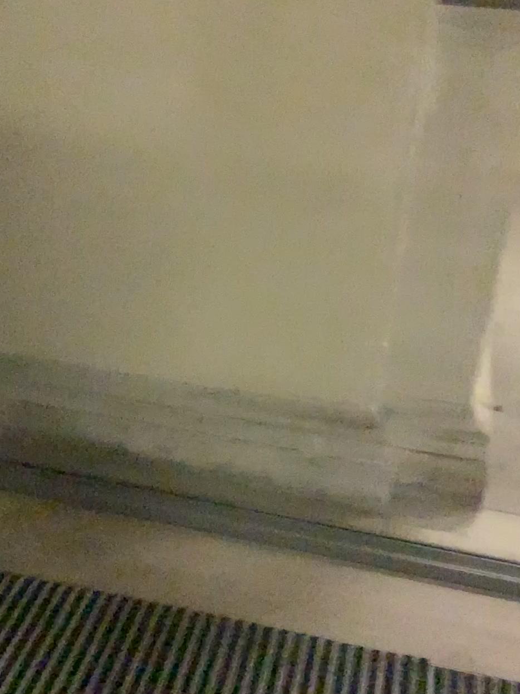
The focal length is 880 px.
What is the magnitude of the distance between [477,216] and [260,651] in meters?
1.06

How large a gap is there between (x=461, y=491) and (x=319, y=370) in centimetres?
50

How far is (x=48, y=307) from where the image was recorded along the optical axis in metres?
2.29

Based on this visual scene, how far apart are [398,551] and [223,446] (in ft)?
1.69

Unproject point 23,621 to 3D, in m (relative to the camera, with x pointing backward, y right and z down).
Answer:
(-1.86, -0.50, 0.58)

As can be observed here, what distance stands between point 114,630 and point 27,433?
0.73 meters

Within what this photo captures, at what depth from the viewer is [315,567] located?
206 centimetres

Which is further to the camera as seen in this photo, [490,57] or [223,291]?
[223,291]

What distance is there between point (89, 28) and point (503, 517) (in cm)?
154

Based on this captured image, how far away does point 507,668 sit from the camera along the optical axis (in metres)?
1.83

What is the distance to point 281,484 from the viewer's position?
7.52 feet

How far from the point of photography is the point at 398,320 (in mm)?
2166

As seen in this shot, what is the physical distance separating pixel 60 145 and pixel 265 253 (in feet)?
1.79

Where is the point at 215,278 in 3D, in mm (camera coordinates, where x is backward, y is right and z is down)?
(-2141, -109, -165)

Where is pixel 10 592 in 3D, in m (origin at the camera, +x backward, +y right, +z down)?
(-1.93, -0.55, 0.54)

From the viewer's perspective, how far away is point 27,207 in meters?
2.17

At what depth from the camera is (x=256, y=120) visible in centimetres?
193

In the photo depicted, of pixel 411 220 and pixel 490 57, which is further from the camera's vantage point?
pixel 411 220

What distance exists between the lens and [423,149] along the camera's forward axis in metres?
1.97

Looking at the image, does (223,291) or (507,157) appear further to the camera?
(223,291)

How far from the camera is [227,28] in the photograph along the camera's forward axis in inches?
72.9
